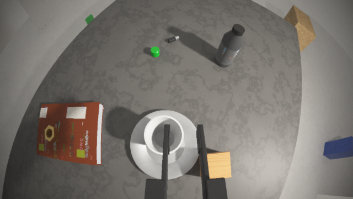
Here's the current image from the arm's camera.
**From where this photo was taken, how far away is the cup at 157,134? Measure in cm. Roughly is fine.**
32 cm

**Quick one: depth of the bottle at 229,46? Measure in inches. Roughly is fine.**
13 in

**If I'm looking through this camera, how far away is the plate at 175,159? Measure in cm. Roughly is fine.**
31 cm

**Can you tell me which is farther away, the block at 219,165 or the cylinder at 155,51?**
The cylinder

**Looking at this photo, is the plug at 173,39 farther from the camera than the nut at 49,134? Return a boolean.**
True

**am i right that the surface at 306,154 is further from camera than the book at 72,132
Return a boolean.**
True

